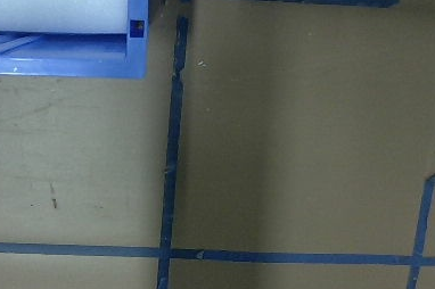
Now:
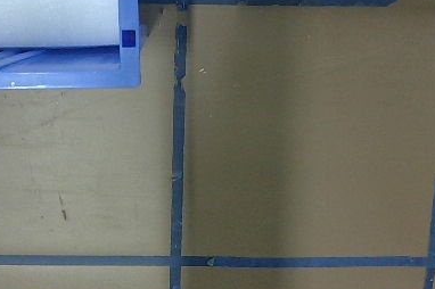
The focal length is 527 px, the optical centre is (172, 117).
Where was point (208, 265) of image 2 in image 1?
[197, 258]
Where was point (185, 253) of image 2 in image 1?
[174, 245]
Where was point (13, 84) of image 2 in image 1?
[15, 70]
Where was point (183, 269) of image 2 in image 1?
[172, 261]
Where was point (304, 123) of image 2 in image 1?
[300, 121]
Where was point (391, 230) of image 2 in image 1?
[379, 229]
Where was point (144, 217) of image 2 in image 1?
[135, 209]
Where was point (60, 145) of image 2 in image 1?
[54, 132]
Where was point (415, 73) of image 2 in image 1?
[411, 76]
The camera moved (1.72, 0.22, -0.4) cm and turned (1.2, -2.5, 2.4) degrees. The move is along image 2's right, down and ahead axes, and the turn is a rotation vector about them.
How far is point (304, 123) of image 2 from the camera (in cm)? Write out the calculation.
Match in image 1: (300, 121)
Lens distortion: small
Corrected for the turn = (300, 121) rotated by (-1.2, 2.5, -2.4) degrees = (325, 126)
Parallax in x = 325 − 304 = 21 px
Pixels from centre = 325 − 172 = 153 px
Depth = (focal length × move right − pixels from centre × move ahead) ÷ parallax = (527 × 1.72 − 153 × (-0.4)) ÷ 21 = (906.44 − (-61.2)) ÷ 21 = 967.64 ÷ 21 = 46.1 cm
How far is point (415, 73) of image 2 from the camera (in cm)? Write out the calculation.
Match in image 1: (411, 76)
Lens distortion: small
Corrected for the turn = (411, 76) rotated by (-1.2, 2.5, -2.4) degrees = (437, 76)
Parallax in x = 437 − 415 = 22 px
Pixels from centre = 437 − 172 = 265 px
Depth = (focal length × move right − pixels from centre × move ahead) ÷ parallax = (527 × 1.72 − 265 × (-0.4)) ÷ 22 = (906.44 − (-106)) ÷ 22 = 1012.44 ÷ 22 = 46.0 cm
